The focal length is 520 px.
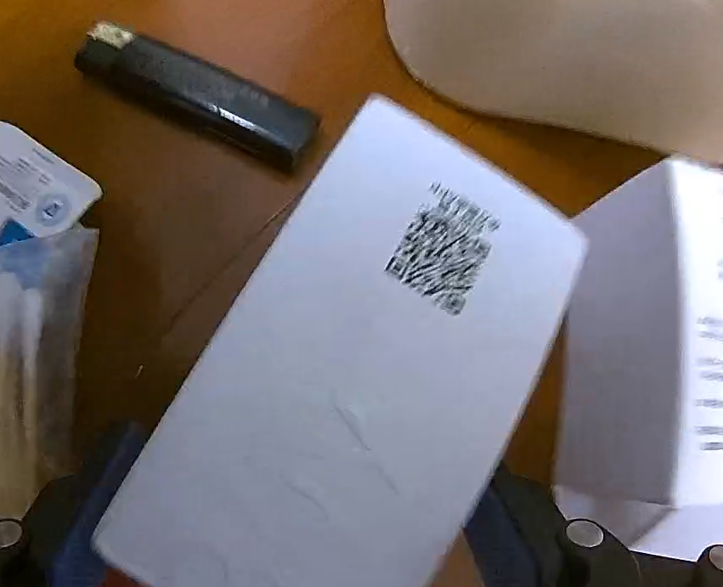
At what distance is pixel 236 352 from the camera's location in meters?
0.085

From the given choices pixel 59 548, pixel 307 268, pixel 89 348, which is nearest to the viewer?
pixel 59 548

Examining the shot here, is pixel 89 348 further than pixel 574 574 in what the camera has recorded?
Yes

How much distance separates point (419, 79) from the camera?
0.555ft

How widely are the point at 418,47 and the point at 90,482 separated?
0.153m

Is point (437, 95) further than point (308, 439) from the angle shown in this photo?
Yes

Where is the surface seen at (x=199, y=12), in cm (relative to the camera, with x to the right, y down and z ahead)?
(-5.3, -9.6, 15.5)

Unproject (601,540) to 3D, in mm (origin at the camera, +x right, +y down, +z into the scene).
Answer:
(40, 40, 73)

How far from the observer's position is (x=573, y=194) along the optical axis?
0.577 feet

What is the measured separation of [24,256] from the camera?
11.3 centimetres

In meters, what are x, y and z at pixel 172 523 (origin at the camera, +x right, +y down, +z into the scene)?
(-0.030, 0.038, 0.076)

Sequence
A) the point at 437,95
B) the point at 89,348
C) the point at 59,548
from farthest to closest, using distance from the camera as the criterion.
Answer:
the point at 437,95
the point at 89,348
the point at 59,548

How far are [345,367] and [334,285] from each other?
0.014 metres

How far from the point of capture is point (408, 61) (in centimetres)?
16.5

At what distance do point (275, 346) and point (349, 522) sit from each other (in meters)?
0.032

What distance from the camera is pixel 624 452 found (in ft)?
0.368

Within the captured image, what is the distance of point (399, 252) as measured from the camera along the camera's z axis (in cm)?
9.6

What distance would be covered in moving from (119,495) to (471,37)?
0.149 m

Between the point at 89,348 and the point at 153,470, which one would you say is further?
the point at 89,348

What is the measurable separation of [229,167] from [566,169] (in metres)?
0.117

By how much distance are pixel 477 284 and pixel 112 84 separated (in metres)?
0.121

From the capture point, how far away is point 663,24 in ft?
0.384

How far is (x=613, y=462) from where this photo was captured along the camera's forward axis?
115 mm
